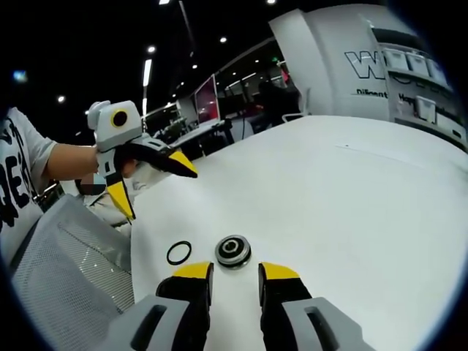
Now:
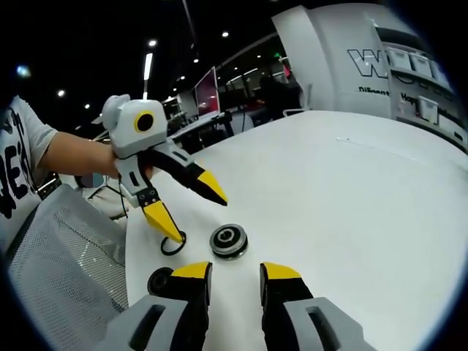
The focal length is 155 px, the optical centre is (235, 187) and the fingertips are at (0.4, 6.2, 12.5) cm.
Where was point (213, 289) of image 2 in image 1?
[215, 291]
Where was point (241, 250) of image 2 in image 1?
[245, 260]
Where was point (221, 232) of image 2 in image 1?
[225, 243]
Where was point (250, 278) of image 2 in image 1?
[252, 285]
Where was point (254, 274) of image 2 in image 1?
[256, 281]
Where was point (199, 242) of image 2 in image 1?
[204, 251]
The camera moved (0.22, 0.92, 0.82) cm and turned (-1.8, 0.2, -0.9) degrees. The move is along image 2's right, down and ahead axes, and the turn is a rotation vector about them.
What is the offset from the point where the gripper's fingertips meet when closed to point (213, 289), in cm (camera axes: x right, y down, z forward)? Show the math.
In image 1: (215, 291)
Lens distortion: too large to triangulate
Depth by eye ~ 13.0 cm
Right of the camera ~ -2.2 cm
Down from the camera ~ 10.3 cm
From the fingertips = (right, down, depth) - fingertips = (-2.2, 10.3, 13.0) - (0.4, 6.2, 12.5) = (-2.6, 4.1, 0.5) cm
Between the fingers? no
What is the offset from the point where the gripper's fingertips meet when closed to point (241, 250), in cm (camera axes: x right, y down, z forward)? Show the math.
In image 1: (245, 260)
Lens distortion: small
With the camera's turn undone = (245, 260) rotated by (1.8, -0.2, 0.9) degrees = (243, 254)
Shift in y = 254 - 250 = 4 px, too small to triangulate
Depth by eye ~ 15.5 cm
Right of the camera ~ 0.6 cm
Down from the camera ~ 6.8 cm
From the fingertips = (right, down, depth) - fingertips = (0.6, 6.8, 15.5) - (0.4, 6.2, 12.5) = (0.2, 0.6, 3.0) cm
Between the fingers? no
